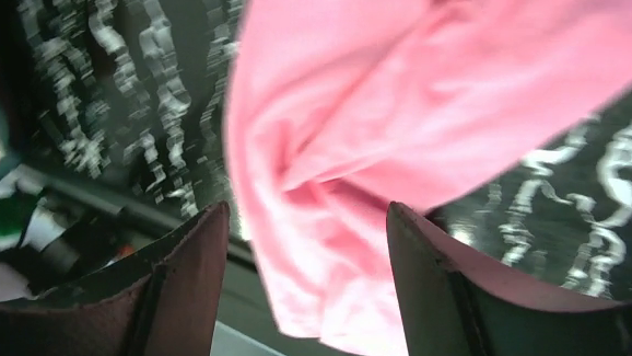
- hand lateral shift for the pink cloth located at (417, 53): 6 cm right
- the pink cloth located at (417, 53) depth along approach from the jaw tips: 11 cm
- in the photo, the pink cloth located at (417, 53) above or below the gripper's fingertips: above
